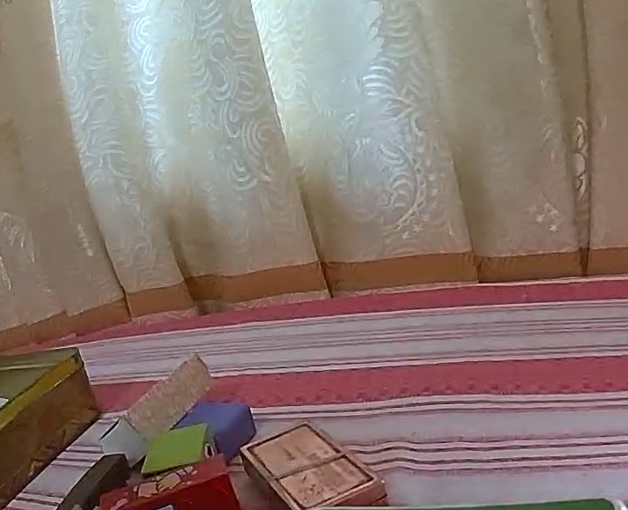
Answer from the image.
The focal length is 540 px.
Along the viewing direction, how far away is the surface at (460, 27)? 469 millimeters.
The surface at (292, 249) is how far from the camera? 554 millimeters.
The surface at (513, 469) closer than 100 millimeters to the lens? Nope.
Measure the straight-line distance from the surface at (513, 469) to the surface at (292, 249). 367 millimeters.
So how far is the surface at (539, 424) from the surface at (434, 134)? 310 millimeters.
